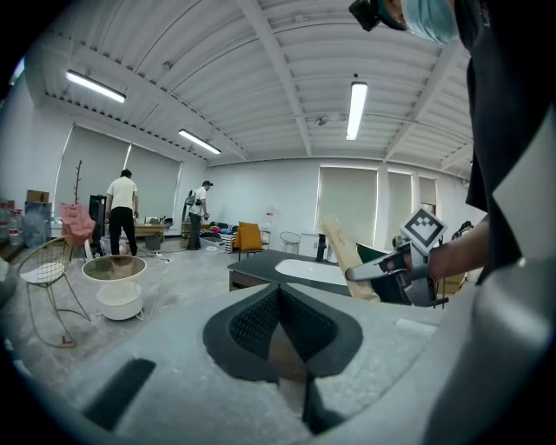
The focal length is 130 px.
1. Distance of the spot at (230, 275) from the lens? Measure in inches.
~22.6 inches
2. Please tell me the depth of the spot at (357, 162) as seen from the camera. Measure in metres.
~2.967 metres
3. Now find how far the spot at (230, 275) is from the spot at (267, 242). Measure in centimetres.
~254.3 centimetres
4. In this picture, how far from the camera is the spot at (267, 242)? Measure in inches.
~122.2 inches
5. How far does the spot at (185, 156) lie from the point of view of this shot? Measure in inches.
~143.4 inches
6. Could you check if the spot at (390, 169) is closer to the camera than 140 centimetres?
No
